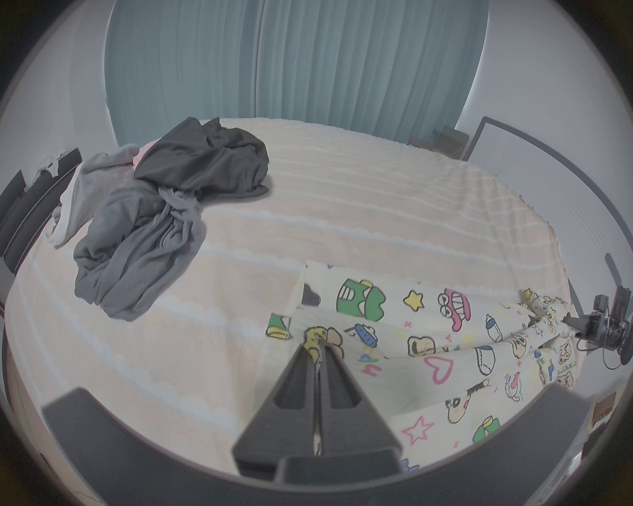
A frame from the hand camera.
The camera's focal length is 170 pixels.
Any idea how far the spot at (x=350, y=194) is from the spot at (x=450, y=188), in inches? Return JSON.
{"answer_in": 17.9}
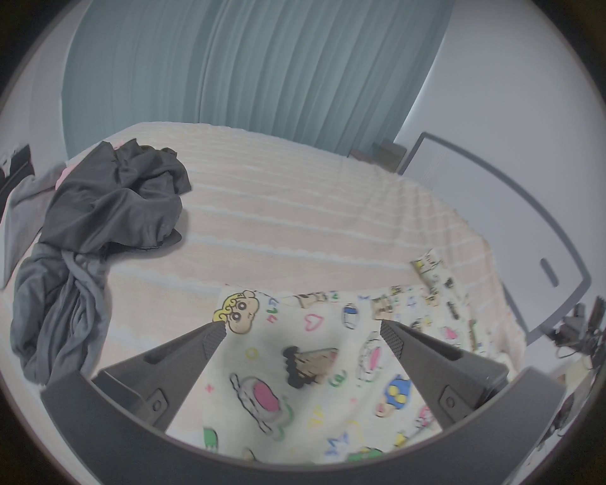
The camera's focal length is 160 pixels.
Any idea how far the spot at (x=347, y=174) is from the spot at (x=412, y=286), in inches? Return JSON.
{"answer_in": 23.0}
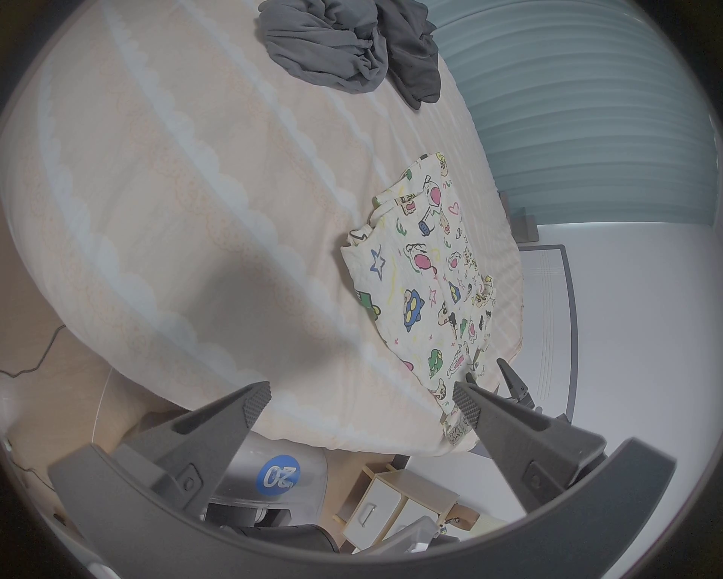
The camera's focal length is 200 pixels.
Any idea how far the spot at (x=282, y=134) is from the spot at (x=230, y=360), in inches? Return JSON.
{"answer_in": 6.4}
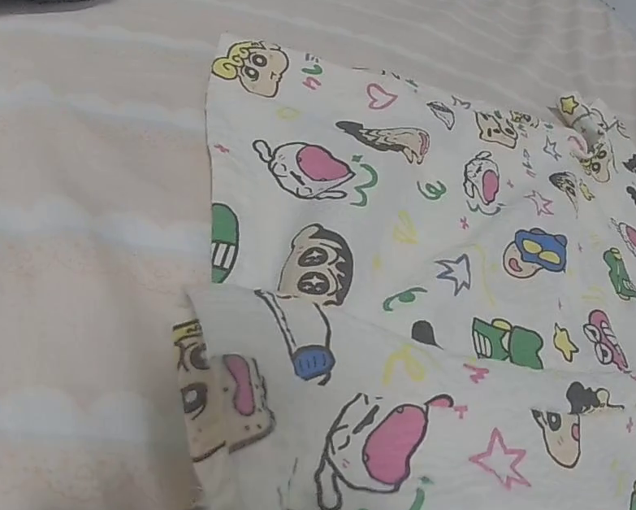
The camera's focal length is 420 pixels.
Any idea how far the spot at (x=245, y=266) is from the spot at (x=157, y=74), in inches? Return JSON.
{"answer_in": 5.4}
